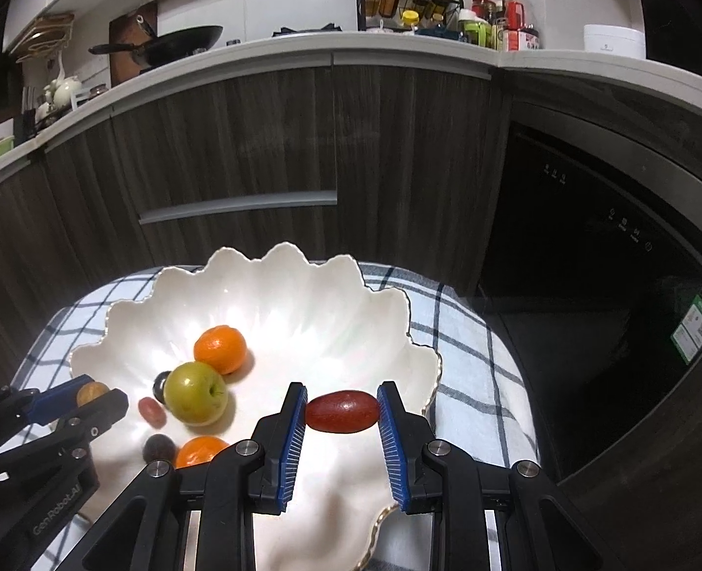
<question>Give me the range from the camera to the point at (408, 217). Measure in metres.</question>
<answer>Maybe 0.763m.</answer>
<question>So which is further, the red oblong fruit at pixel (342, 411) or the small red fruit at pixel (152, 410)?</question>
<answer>That's the small red fruit.</answer>
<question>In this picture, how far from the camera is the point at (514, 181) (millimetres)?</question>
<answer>Depth: 582mm.</answer>
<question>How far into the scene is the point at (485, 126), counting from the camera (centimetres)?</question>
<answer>Maybe 60.3cm.</answer>
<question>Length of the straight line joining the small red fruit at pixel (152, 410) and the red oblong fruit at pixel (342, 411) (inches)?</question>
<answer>They're about 7.2in apart.</answer>
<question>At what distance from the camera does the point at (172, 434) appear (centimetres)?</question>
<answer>Around 18.6cm.</answer>
